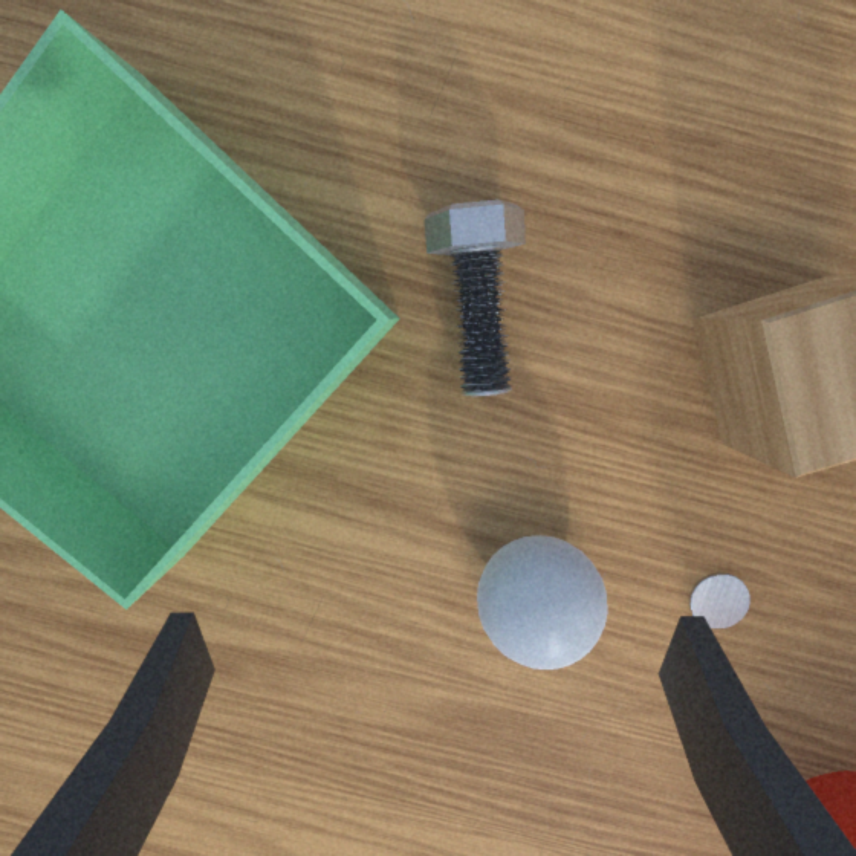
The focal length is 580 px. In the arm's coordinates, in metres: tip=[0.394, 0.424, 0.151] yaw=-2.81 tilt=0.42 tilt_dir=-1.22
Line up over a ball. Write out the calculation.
Ball: at (541, 603)
Going straight down, the gripper lands at: (438, 504)
Offset right in the picture ≈ 0.030 m
Offset up in the picture ≈ -0.015 m
Picture right, in the arm's axes = (cos(yaw), sin(yaw)) = (cos(-2.81), sin(-2.81)) = (-0.946, -0.326)
Picture up, in the arm's axes = (-sin(yaw), cos(yaw)) = (0.326, -0.946)
Move = offset right · picture right + offset up · picture up = 0.030 · (-0.946, -0.326) + (-0.015) · (0.326, -0.946) = (-0.033, 0.004) m
Goal = tip + move = (0.394, 0.424) + (-0.033, 0.004) = (0.361, 0.428) m
Length of the move = √((-0.033)² + 0.004²) = 0.033 m
Already lined up (within 0.02 m)? 0.033 ≥ 0.02, so no
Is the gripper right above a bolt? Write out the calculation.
Bolt: at (477, 272)
Going straight down, the gripper lands at: (438, 504)
Offset right in the picture ≈ 0.011 m
Offset up in the picture ≈ 0.075 m
Picture right, in the arm's axes = (cos(yaw), sin(yaw)) = (cos(-2.81), sin(-2.81)) = (-0.946, -0.326)
Picture up, in the arm's axes = (-sin(yaw), cos(yaw)) = (0.326, -0.946)
Move = offset right · picture right + offset up · picture up = 0.011 · (-0.946, -0.326) + 0.075 · (0.326, -0.946) = (0.014, -0.075) m
Goal = tip + move = (0.394, 0.424) + (0.014, -0.075) = (0.408, 0.349) m
Length of the move = √(0.014² + (-0.075)²) = 0.076 m
Lined up (within 0.02 m)? 0.076 ≥ 0.02, so no
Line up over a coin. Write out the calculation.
Coin: at (720, 599)
Going straight down, the gripper lands at: (438, 504)
Offset right in the picture ≈ 0.097 m
Offset up in the picture ≈ -0.032 m
Picture right, in the arm's axes = (cos(yaw), sin(yaw)) = (cos(-2.81), sin(-2.81)) = (-0.946, -0.326)
Picture up, in the arm's axes = (-sin(yaw), cos(yaw)) = (0.326, -0.946)
Move = offset right · picture right + offset up · picture up = 0.097 · (-0.946, -0.326) + (-0.032) · (0.326, -0.946) = (-0.102, -0.001) m
Goal = tip + move = (0.394, 0.424) + (-0.102, -0.001) = (0.292, 0.423) m
Length of the move = √((-0.102)² + (-0.001)²) = 0.102 m
Already lined up (within 0.02 m)? 0.102 ≥ 0.02, so no
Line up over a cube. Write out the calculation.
Cube: at (786, 375)
Going straight down, the gripper lands at: (438, 504)
Offset right in the picture ≈ 0.086 m
Offset up in the picture ≈ 0.048 m
Picture right, in the arm's axes = (cos(yaw), sin(yaw)) = (cos(-2.81), sin(-2.81)) = (-0.946, -0.326)
Picture up, in the arm's axes = (-sin(yaw), cos(yaw)) = (0.326, -0.946)
Move = offset right · picture right + offset up · picture up = 0.086 · (-0.946, -0.326) + 0.048 · (0.326, -0.946) = (-0.066, -0.073) m
Goal = tip + move = (0.394, 0.424) + (-0.066, -0.073) = (0.328, 0.351) m
Length of the move = √((-0.066)² + (-0.073)²) = 0.098 m
Already lined up (within 0.02 m)? 0.098 ≥ 0.02, so no
